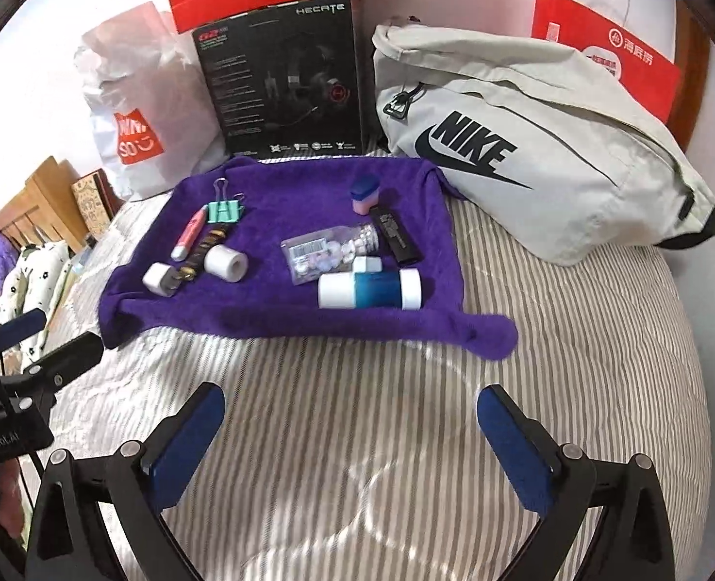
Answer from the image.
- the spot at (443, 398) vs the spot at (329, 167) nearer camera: The spot at (443, 398).
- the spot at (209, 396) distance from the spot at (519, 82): 34.4 cm.
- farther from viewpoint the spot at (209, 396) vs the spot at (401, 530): The spot at (401, 530).
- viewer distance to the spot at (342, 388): 21.5 cm.
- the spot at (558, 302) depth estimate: 24.2 cm.
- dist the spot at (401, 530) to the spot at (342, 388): 11.5 cm.
